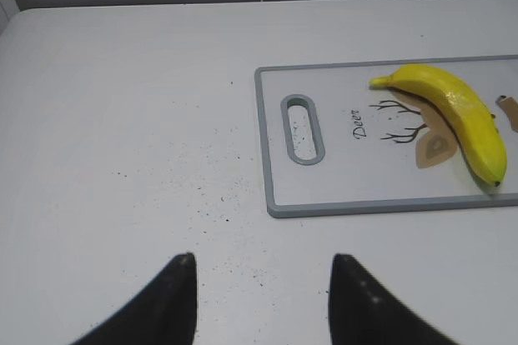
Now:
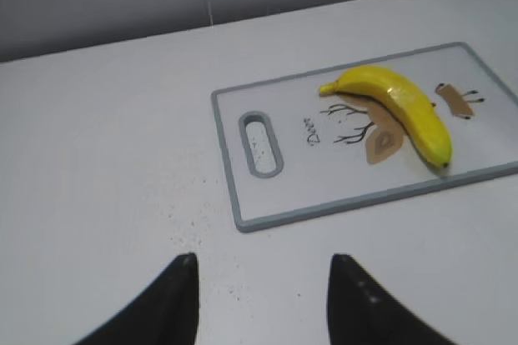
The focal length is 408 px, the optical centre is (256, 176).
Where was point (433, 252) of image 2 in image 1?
[474, 270]
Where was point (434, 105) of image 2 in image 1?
[493, 117]
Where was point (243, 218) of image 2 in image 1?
[277, 203]
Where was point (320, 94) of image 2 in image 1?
[371, 87]
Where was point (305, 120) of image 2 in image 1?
[353, 112]
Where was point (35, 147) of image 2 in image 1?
[68, 96]
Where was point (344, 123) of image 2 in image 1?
[395, 121]
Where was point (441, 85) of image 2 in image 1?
[503, 97]
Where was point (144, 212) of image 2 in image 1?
[173, 179]
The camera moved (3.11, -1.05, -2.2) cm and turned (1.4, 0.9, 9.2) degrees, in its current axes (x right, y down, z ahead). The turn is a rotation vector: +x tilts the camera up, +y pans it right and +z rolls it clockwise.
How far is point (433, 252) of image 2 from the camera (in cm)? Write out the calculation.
Same point in image 1: (474, 270)
Lens distortion: small
Without the rotation = (474, 270) rotated by (-1.4, -0.9, -9.2) degrees = (480, 244)
Shift in x = 480 - 433 = 47 px
Pixels from centre = 480 - 256 = 224 px
Depth = (focal length · move right - pixels from centre · move ahead) / shift = (408 · 3.11 - 224 · (-2.2)) / 47 = (1268.88 - (-492.8)) / 47 = 1761.68 / 47 = 37.5 cm
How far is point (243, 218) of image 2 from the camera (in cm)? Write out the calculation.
Same point in image 1: (277, 203)
Lens distortion: small
Without the rotation = (277, 203) rotated by (-1.4, -0.9, -9.2) degrees = (275, 210)
Shift in x = 275 - 243 = 32 px
Pixels from centre = 275 - 256 = 19 px
Depth = (focal length · move right - pixels from centre · move ahead) / shift = (408 · 3.11 - 19 · (-2.2)) / 32 = (1268.88 - (-41.8)) / 32 = 1310.68 / 32 = 41.0 cm
